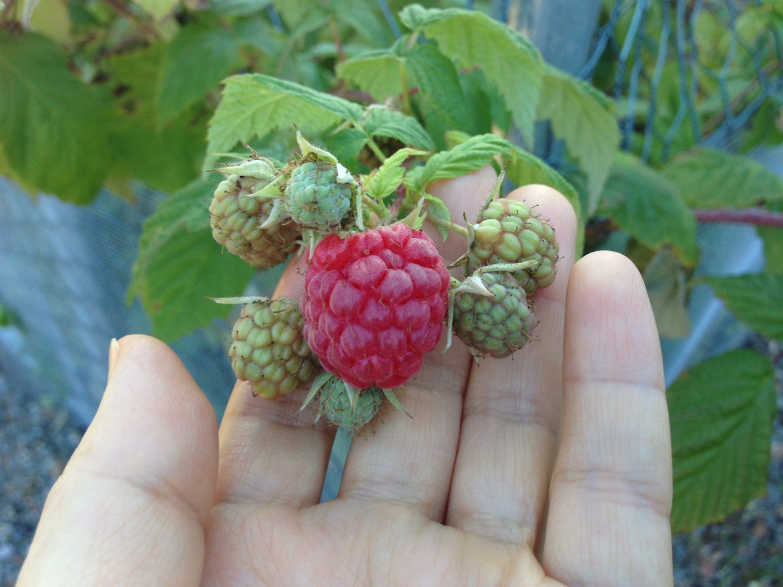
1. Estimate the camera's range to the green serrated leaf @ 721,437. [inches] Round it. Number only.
7
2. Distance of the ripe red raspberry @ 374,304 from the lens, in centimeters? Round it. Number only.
10
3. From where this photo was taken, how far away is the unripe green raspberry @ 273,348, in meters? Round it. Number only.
0.11
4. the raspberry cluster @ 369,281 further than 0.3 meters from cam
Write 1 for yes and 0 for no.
0
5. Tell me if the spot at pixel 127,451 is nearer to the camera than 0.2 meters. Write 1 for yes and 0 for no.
1
